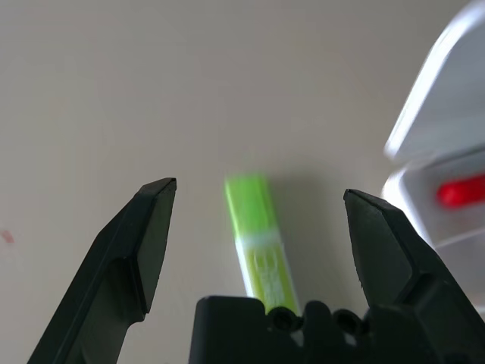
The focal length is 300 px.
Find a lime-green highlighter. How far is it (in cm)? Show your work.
Pixel: (267, 276)
Opposite edges: (237, 252), (281, 241)
Apparent size = √((281 − 237)² + (252 − 241)²) = 45 px
Actual size ≈ 2.4 cm
Distance from the camera = focal length × actual size ÷ apparent size = 300 × 2.4 ÷ 45 = 16.0 cm
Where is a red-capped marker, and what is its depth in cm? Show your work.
Pixel: (457, 193)
Opposite edges: (459, 180), (465, 206)
Apparent size = √((465 − 459)² + (206 − 180)²) = 27 px
Actual size ≈ 1.6 cm
Distance from the camera = focal length × actual size ÷ apparent size = 300 × 1.6 ÷ 27 = 17.8 cm
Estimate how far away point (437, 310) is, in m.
0.071
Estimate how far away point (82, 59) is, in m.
0.214
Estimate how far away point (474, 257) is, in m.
0.167
